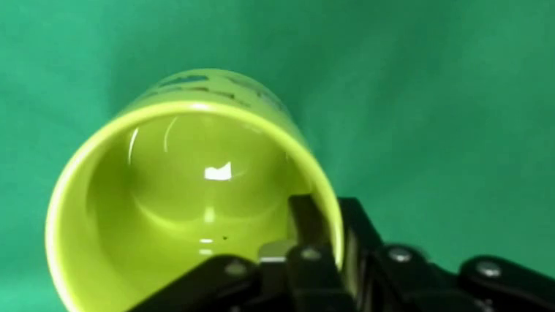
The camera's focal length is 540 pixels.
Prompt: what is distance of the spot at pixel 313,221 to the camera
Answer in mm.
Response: The spot at pixel 313,221 sits about 149 millimeters away.

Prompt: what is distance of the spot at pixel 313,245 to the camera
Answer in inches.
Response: It's about 5 inches away.

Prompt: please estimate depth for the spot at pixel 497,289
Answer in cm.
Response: The spot at pixel 497,289 sits about 12 centimeters away.

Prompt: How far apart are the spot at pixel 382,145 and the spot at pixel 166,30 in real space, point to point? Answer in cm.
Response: About 11 centimeters.

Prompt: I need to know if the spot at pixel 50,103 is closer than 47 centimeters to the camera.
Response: Yep.

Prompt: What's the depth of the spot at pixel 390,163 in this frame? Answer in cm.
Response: 26 centimeters from the camera.

